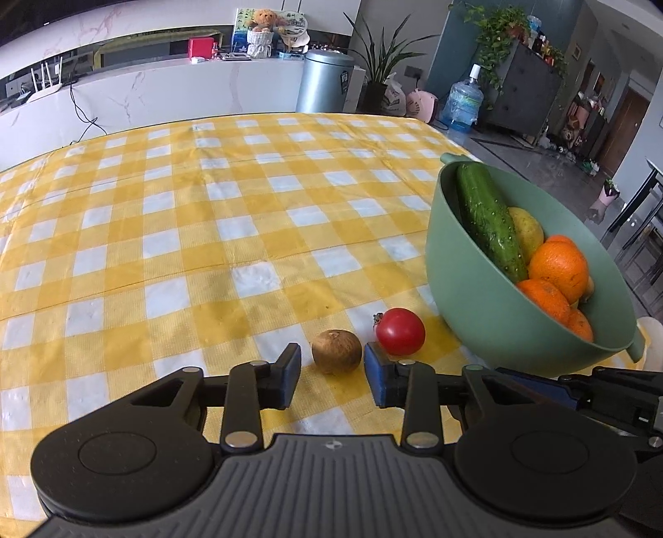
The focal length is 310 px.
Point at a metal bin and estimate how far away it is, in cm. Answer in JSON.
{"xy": [325, 80], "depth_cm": 128.7}
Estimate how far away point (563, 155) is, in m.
3.283
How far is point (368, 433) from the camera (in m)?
0.153
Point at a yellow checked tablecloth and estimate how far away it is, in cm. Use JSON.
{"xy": [207, 231], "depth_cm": 23.0}
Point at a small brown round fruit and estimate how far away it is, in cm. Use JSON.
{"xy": [335, 351], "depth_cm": 16.1}
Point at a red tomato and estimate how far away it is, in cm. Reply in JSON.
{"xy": [400, 331], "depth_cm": 18.0}
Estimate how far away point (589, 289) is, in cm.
20.6
